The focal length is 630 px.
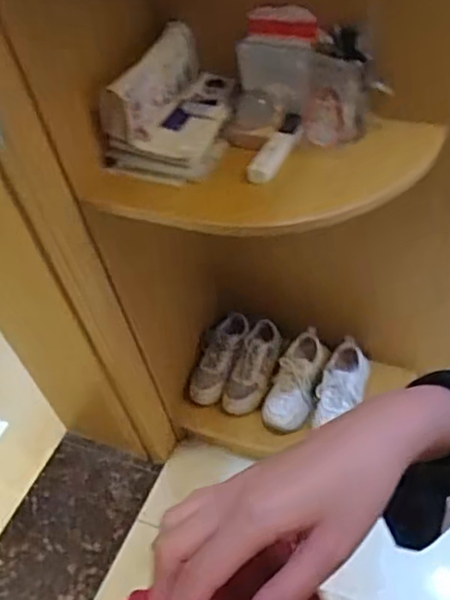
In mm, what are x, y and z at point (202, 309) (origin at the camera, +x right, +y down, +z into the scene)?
(-48, 21, 1382)

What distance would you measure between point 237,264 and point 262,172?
1.377ft

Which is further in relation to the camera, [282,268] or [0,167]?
[282,268]

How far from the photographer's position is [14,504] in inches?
58.34

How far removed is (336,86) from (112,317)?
25.42 inches

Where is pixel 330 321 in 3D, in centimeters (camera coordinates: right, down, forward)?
(24.4, 5.0, 145.0)

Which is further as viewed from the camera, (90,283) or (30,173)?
(90,283)

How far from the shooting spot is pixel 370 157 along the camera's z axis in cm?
95.0

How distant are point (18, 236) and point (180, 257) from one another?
0.31 m

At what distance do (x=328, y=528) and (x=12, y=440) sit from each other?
59.66 inches

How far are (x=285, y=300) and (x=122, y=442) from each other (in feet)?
1.68

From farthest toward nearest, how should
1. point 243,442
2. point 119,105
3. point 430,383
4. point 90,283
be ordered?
point 243,442 → point 90,283 → point 119,105 → point 430,383

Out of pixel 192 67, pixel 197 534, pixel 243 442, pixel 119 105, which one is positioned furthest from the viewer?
pixel 243 442

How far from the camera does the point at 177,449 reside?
148.3 centimetres

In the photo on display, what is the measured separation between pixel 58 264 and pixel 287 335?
0.58 m

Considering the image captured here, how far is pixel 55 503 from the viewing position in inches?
56.58

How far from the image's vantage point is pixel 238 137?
3.243 feet

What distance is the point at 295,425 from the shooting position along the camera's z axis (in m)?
1.37

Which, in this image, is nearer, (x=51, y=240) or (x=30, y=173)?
(x=30, y=173)

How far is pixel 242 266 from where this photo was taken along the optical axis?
131.9 cm

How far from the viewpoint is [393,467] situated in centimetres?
29.9

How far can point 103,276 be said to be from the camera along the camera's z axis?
3.974 ft

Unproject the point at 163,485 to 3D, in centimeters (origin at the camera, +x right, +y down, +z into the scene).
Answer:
(-14.1, 42.6, 144.1)
